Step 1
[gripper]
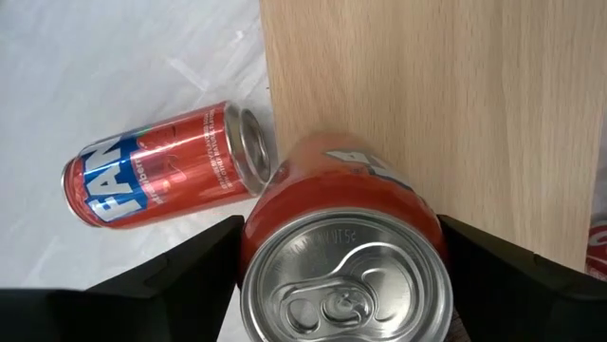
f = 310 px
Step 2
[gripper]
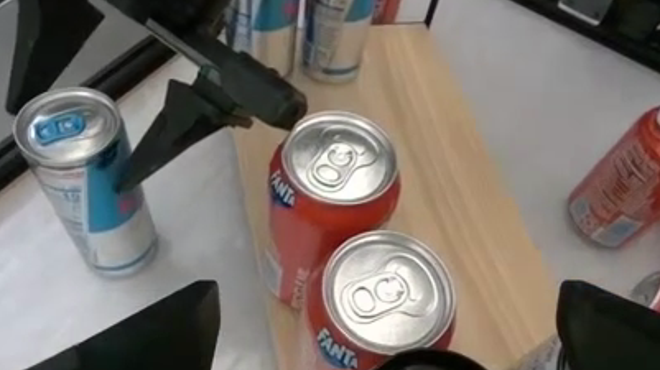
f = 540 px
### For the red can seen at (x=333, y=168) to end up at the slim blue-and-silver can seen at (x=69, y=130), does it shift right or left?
left

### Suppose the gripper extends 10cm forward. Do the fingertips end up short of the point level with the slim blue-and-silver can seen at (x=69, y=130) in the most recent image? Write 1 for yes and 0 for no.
1

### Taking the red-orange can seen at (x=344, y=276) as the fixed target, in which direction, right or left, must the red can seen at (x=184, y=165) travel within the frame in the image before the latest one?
right

